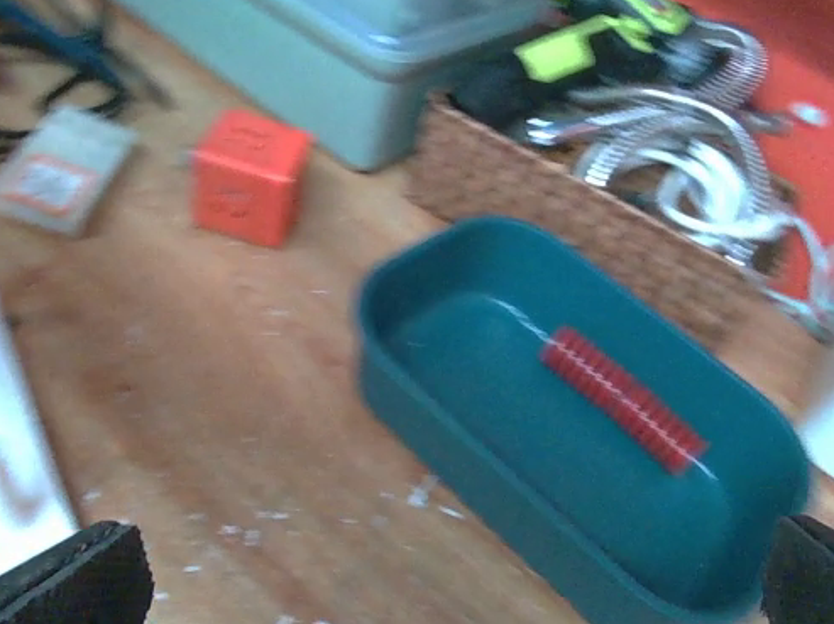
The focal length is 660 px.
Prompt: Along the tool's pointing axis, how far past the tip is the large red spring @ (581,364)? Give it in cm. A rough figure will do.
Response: 28cm

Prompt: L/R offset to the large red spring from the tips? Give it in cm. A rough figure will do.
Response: right: 7cm

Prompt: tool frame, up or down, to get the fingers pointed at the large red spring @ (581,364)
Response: down

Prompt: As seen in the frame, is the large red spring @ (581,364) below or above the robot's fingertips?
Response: above

